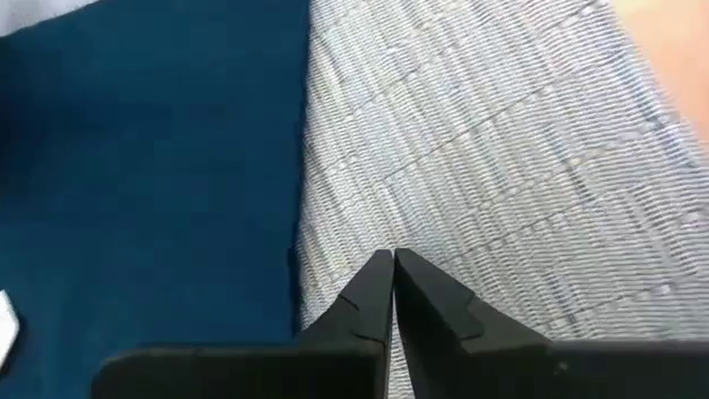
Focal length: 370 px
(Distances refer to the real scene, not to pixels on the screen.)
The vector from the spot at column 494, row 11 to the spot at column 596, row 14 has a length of 2.5 centimeters.
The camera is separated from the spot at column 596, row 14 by 9.2 centimeters.
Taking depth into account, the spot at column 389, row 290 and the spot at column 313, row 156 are 6.6 centimeters apart.
